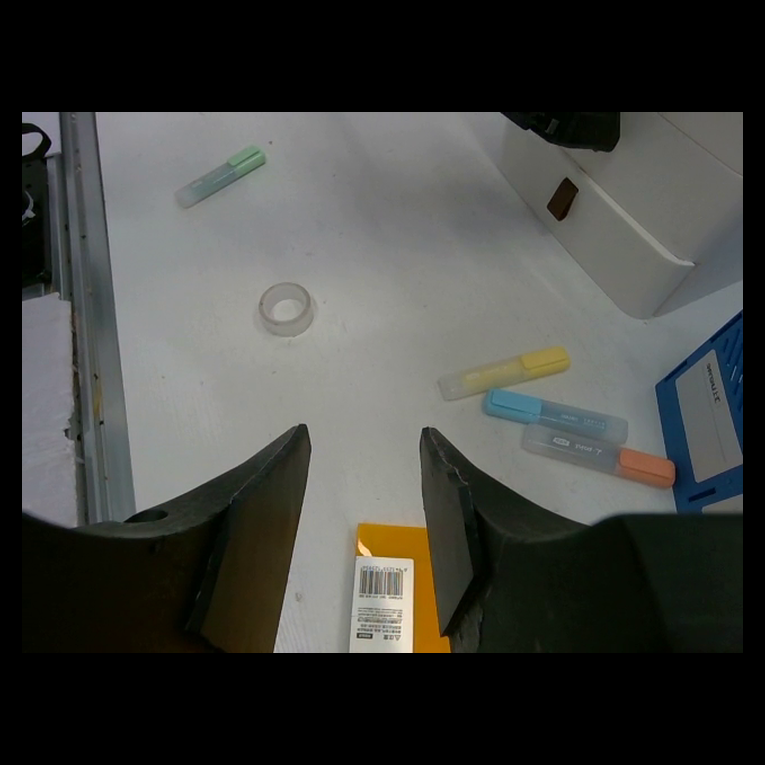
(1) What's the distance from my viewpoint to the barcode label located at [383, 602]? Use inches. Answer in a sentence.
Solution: The distance between the camera and the barcode label located at [383, 602] comes out to 11.9 inches.
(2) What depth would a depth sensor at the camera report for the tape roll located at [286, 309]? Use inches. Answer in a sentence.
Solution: In this image, the depth of the tape roll located at [286, 309] is roughly 17.0 inches.
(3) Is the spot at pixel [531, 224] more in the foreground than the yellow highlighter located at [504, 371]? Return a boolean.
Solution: False
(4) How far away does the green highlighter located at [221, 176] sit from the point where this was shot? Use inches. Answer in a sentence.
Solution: The green highlighter located at [221, 176] sits 20.2 inches from the camera.
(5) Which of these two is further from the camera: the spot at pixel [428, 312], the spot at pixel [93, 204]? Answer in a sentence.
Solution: Of the pair the spot at pixel [428, 312] and the spot at pixel [93, 204], the one farther out is the spot at pixel [93, 204].
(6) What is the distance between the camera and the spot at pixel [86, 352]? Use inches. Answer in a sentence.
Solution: The depth of the spot at pixel [86, 352] is 16.8 inches.
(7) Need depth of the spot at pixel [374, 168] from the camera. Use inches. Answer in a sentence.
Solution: The range from the camera to the spot at pixel [374, 168] is 20.8 inches.
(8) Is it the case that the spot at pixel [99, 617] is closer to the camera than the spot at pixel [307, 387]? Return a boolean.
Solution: True
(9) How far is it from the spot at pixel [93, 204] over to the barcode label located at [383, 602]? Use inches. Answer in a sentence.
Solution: The segment joining the spot at pixel [93, 204] and the barcode label located at [383, 602] has a length of 21.5 inches.
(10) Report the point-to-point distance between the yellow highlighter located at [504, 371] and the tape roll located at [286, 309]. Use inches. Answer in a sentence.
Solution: The tape roll located at [286, 309] lies at a distance from the yellow highlighter located at [504, 371] of about 8.5 inches.
